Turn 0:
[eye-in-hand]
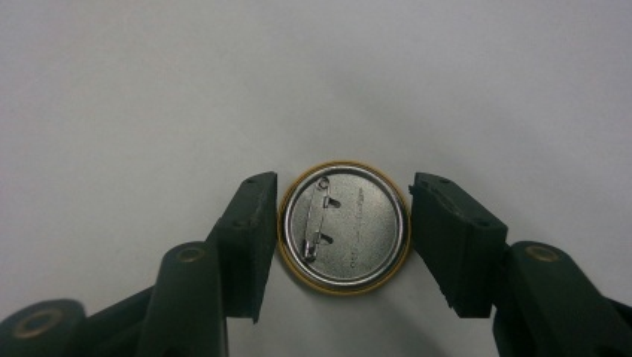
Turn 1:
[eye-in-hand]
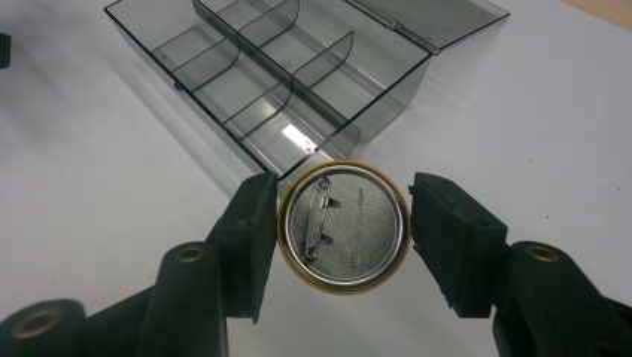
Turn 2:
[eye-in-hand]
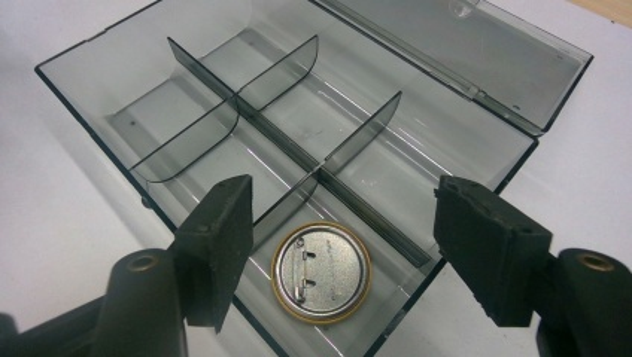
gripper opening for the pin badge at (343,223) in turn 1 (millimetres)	39
